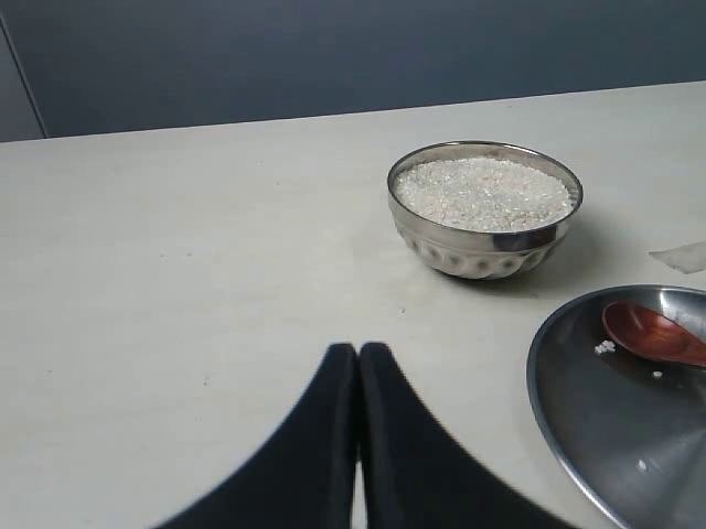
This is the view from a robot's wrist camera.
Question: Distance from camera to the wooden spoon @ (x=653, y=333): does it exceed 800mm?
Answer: no

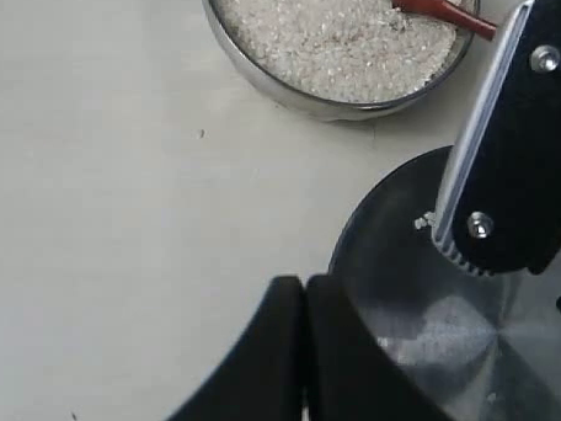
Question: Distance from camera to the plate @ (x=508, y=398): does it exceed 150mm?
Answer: yes

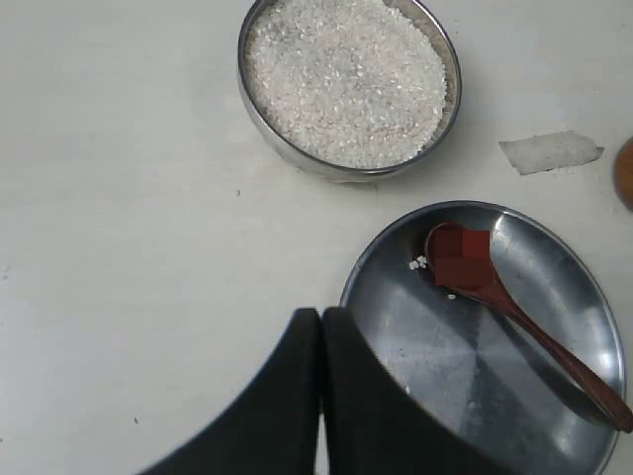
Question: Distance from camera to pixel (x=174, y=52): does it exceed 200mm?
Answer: yes

